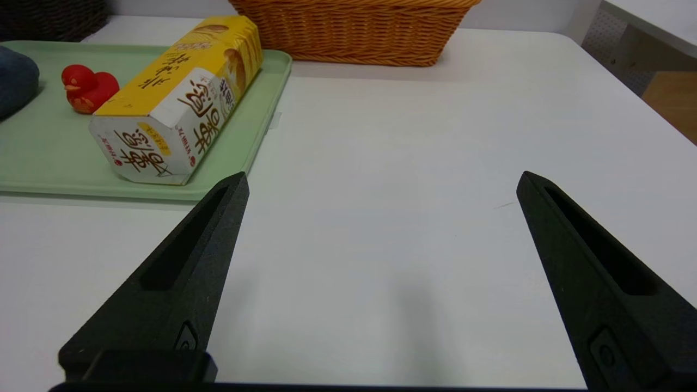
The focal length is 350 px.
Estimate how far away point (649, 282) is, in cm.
7.4
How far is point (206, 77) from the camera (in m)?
0.282
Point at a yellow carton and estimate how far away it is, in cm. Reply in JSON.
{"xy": [173, 103], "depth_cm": 24.5}
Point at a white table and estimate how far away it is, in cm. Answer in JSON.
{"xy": [408, 218], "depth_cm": 25.5}
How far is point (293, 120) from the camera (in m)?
0.347
